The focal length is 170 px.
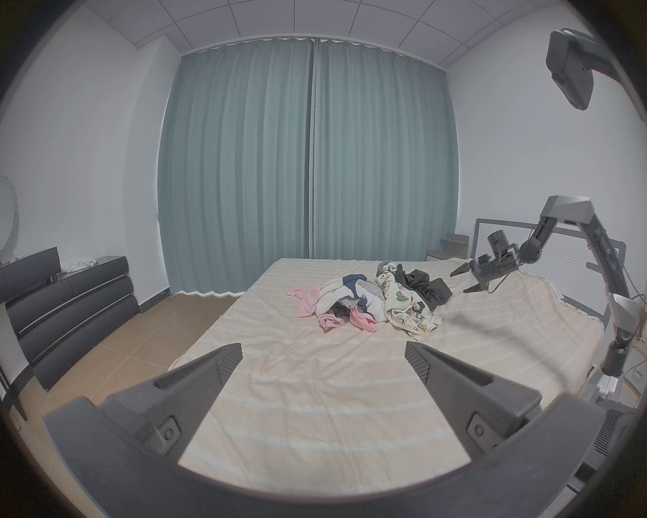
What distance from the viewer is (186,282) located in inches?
63.32

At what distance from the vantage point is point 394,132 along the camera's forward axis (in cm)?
145.5

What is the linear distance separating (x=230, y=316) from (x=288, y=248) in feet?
3.508

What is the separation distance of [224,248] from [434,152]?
2454mm

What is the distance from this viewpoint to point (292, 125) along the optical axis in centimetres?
134.7

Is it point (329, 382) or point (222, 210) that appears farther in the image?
point (222, 210)

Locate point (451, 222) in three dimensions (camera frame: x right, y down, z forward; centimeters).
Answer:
(153.7, -43.9, 178.2)

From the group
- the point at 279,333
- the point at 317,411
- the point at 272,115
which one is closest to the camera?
the point at 317,411

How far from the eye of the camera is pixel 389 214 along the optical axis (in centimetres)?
165.6

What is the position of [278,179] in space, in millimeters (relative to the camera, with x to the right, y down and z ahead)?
(-405, -717, 1468)

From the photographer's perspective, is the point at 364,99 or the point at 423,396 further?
the point at 364,99

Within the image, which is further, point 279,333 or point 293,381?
point 279,333

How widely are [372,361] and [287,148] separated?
167.3 centimetres

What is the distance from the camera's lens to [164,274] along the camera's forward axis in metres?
1.502

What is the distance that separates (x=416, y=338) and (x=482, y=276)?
0.281 m

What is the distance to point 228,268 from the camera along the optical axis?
5.370 feet

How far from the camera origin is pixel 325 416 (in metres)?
0.267

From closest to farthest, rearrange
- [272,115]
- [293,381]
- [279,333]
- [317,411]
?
1. [317,411]
2. [293,381]
3. [279,333]
4. [272,115]

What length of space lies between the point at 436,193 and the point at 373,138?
916 mm

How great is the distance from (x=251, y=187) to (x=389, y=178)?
4.344 ft

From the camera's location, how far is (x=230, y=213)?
1503 millimetres

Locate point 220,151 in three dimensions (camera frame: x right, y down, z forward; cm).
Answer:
(-96.6, -101.9, 133.7)

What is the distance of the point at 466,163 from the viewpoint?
1472 millimetres
